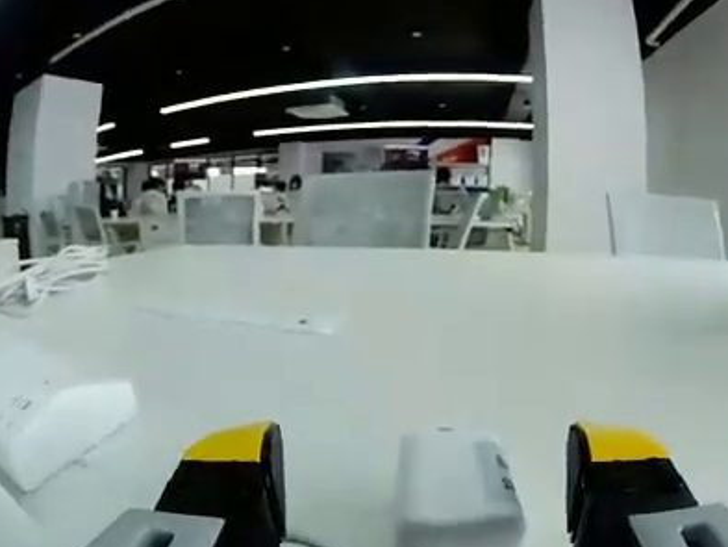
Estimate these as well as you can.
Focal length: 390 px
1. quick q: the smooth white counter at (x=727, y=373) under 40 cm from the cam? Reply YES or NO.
YES
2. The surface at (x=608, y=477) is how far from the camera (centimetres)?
It's roughly 6.8 cm from the lens.
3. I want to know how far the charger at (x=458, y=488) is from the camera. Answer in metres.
It's 0.090 m away.
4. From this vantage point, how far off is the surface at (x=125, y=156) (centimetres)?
It's 470.4 cm away.
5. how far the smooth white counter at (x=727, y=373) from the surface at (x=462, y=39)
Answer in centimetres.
About 369.4 cm, straight-line.
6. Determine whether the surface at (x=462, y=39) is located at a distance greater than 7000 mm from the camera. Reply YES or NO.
NO
